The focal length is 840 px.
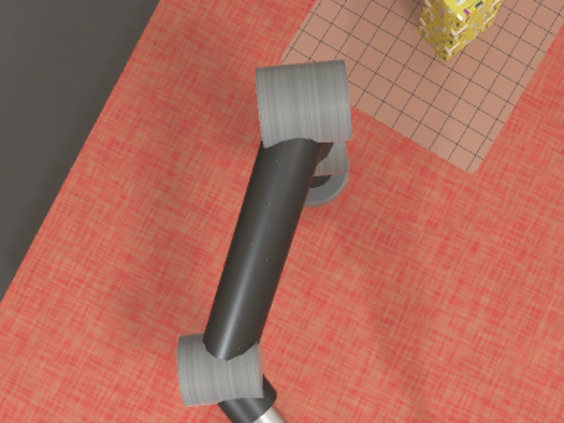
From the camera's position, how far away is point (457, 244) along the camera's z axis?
49.66 inches

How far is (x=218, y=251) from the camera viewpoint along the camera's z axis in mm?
1281

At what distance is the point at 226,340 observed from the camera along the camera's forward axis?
0.983 m

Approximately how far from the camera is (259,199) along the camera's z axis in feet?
3.038

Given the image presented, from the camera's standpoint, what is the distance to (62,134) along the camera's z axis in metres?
2.018

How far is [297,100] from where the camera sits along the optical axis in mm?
872

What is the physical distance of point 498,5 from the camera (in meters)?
1.226

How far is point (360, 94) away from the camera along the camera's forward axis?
1307 mm
